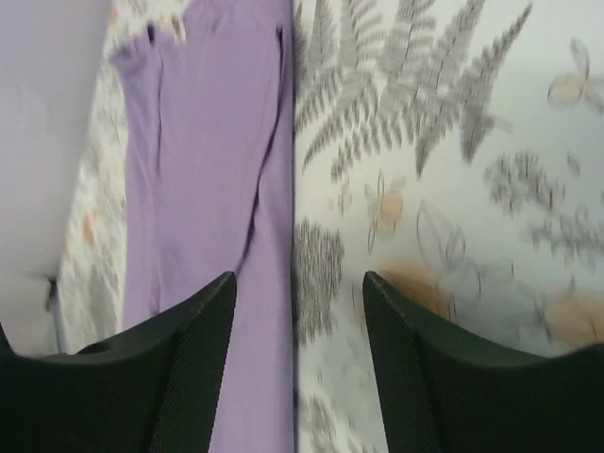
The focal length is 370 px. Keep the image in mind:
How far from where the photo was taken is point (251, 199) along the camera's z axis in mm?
222

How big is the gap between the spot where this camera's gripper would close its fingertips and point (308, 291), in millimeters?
36

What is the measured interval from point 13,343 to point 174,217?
29.91 inches

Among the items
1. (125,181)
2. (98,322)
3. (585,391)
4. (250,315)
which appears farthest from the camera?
(98,322)

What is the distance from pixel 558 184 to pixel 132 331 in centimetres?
12.2

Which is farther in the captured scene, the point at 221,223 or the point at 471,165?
the point at 221,223

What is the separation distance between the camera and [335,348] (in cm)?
16.7

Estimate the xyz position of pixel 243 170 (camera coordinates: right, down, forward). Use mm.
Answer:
(-36, -37, 230)

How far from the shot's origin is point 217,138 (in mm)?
258

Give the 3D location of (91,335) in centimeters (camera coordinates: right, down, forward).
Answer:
(-29.0, 14.4, 50.4)

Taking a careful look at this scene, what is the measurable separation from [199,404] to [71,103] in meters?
0.654

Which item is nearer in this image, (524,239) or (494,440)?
(494,440)

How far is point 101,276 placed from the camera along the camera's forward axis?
1.569ft

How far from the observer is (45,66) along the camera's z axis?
1.802 feet

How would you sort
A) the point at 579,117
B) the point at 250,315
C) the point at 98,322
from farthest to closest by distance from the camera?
the point at 98,322 > the point at 250,315 > the point at 579,117

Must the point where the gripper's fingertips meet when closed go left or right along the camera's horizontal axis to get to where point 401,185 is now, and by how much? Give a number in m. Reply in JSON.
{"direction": "right", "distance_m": 0.041}

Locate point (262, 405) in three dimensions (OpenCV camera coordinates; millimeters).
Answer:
(-22, 97, 205)

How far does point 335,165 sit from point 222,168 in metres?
0.105

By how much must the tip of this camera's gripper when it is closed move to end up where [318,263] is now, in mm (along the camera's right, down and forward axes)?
(9, -3, 30)

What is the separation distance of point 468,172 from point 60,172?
2.333 feet

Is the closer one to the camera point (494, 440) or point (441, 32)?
point (494, 440)

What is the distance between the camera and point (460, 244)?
0.417ft

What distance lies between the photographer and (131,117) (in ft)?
1.229

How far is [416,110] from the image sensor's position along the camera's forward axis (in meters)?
0.143

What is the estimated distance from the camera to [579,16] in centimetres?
10.5

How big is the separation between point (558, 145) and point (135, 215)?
1.189 feet

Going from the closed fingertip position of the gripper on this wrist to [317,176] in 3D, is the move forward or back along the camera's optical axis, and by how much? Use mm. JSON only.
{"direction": "forward", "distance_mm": 34}
